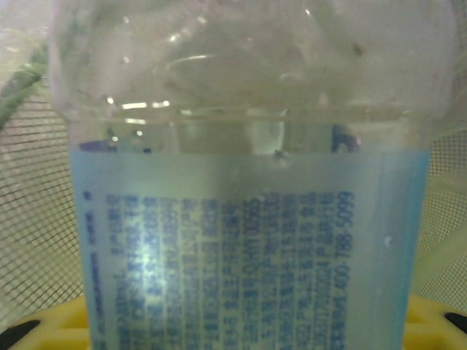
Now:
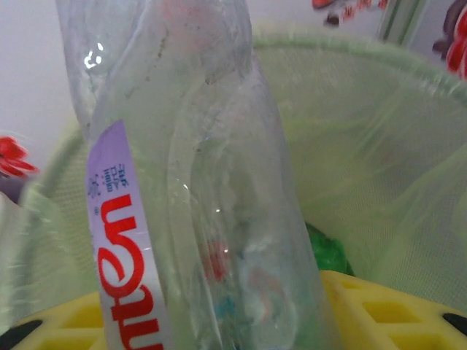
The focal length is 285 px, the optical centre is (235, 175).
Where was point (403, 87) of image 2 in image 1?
out of view
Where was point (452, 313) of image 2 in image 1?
on the gripper
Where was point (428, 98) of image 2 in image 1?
out of view
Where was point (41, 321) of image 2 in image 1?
on the gripper
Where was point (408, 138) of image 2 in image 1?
out of view
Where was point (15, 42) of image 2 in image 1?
out of view
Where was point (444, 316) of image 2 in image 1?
on the gripper
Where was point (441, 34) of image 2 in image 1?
out of view
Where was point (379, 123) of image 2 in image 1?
out of view
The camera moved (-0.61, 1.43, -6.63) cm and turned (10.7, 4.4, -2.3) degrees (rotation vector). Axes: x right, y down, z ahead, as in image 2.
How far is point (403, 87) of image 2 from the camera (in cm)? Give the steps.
In image 1: out of view, so can't triangulate
Estimated depth ≈ 19.0 cm
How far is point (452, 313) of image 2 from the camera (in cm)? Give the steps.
In image 1: it moves with the camera, so can't triangulate
Estimated depth ≈ 6.2 cm
